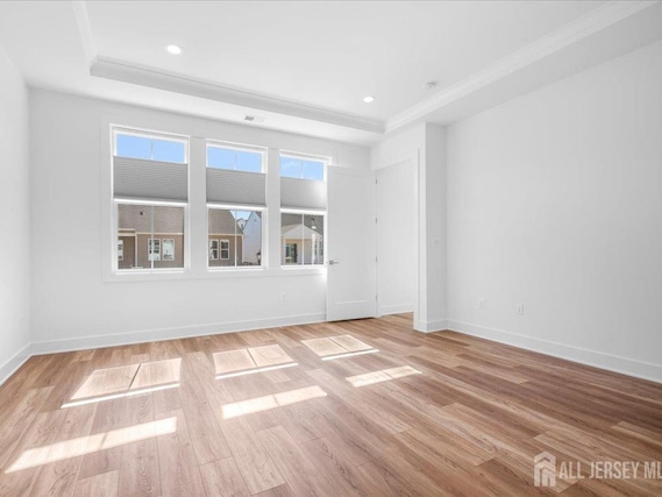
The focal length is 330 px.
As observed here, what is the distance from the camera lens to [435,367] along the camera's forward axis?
339cm

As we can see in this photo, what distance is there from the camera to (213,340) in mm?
4269

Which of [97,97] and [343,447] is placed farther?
[97,97]

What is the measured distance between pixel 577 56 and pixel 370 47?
6.35 ft

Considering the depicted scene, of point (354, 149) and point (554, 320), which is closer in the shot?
point (554, 320)

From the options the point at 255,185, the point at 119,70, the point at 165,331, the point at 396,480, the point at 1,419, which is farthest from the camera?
the point at 255,185

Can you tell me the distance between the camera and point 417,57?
3478 mm

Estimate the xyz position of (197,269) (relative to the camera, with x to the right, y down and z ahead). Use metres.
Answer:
(-1.85, 0.29, 4.48)

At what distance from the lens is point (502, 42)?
3230mm

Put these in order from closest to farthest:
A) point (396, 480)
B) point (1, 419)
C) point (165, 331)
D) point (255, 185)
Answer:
point (396, 480) → point (1, 419) → point (165, 331) → point (255, 185)

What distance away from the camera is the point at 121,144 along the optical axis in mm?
4156

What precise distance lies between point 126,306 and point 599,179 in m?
5.44

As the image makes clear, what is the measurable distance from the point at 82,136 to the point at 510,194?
523cm

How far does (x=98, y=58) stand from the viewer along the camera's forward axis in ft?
10.9

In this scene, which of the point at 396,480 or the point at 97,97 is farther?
the point at 97,97

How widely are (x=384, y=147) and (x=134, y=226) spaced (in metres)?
4.01

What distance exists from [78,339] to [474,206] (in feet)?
17.3

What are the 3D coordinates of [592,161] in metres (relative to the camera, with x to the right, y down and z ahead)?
(2.61, -0.87, 3.46)

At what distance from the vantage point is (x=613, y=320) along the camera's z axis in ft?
10.9

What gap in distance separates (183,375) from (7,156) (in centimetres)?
264

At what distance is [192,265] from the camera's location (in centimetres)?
445

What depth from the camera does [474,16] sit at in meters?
2.88

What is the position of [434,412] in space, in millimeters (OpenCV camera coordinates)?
(742, 1186, 2440)
